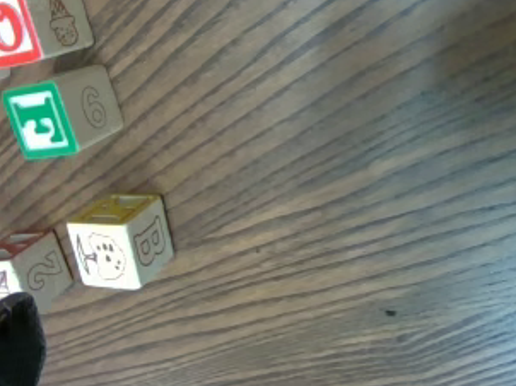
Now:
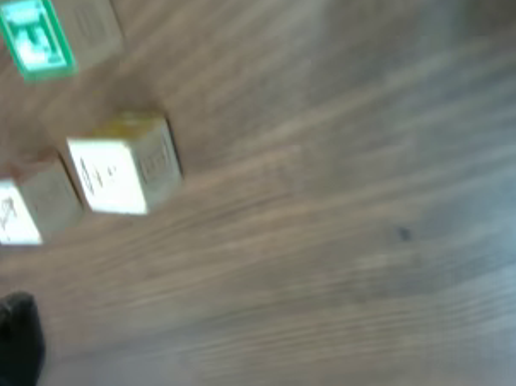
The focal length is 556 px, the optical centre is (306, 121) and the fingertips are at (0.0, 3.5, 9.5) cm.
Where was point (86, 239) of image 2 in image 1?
[74, 311]
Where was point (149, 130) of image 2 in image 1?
[144, 207]
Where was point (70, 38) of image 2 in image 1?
[73, 120]
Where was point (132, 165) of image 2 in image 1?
[127, 240]
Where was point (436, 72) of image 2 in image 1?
[418, 160]
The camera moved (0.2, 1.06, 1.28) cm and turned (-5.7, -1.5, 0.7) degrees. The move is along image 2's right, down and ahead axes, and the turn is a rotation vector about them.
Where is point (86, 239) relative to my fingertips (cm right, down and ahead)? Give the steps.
In image 1: (74, 311)
Lens distortion: small
Without the rotation = (74, 311) rotated by (5.7, 1.5, -0.7) degrees = (99, 252)
Shift in x = 99 − 86 = 13 px
Pixels from centre = 99 − 306 = -207 px
Depth = (focal length × move right − pixels from centre × move ahead) / shift = (556 × 0.2 − (-207) × 1.28) / 13 = (111.2 − (-264.96)) / 13 = 376.16 / 13 = 28.9 cm
Right of the camera = (x − centre x) × depth / focal length = (86 − 306) × 28.9 / 556 = -11.4 cm
Down from the camera = (y − centre y) × depth / focal length = (239 − 121) × 28.9 / 556 = 6.1 cm
Offset = (right, down, depth) − fingertips = (-11.4, 6.1, 28.9) − (0.0, 3.5, 9.5) = (-11.4, 2.6, 19.4) cm
Between the fingers? no
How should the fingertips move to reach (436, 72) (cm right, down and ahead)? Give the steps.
In image 1: (418, 160)
Lens distortion: small
Without the rotation = (418, 160) rotated by (5.7, 1.5, -0.7) degrees = (433, 103)
Shift in y = 103 − 72 = 31 px
Pixels from centre = 103 − 121 = -18 px
Depth = (focal length × move down − pixels from centre × move ahead) / shift = (556 × 1.06 − (-18) × 1.28) / 31 = (589.36 − (-23.04)) / 31 = 612.4 / 31 = 19.8 cm
Right of the camera = (x − centre x) × depth / focal length = (436 − 306) × 19.8 / 556 = 4.6 cm
Down from the camera = (y − centre y) × depth / focal length = (72 − 121) × 19.8 / 556 = -1.7 cm
Offset = (right, down, depth) − fingertips = (4.6, -1.7, 19.8) − (0.0, 3.5, 9.5) = (4.6, -5.2, 10.3) cm
Between the fingers? no
